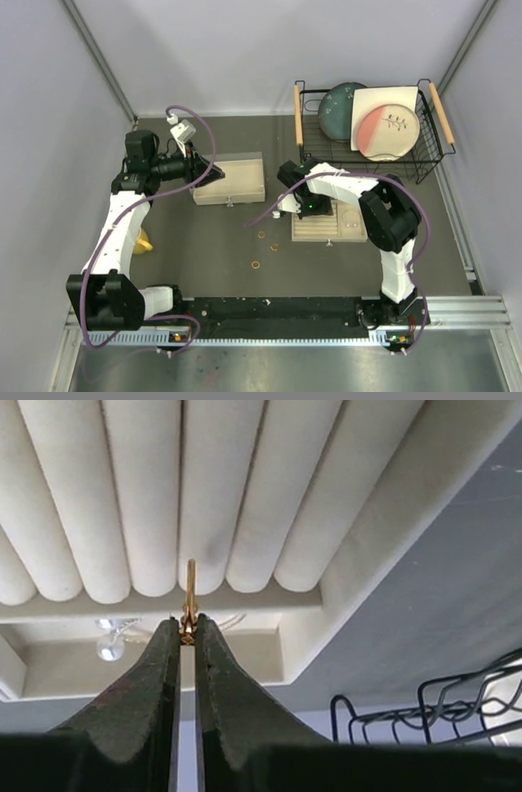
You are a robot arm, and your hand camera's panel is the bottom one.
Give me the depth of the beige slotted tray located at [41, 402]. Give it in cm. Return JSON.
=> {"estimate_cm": 8.6}
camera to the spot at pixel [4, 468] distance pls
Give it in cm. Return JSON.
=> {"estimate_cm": 10.1}
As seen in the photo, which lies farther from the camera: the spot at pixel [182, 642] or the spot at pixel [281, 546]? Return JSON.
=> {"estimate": "spot at pixel [281, 546]"}
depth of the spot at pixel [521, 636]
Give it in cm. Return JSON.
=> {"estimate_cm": 33.9}
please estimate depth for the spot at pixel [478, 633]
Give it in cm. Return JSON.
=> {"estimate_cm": 32.5}
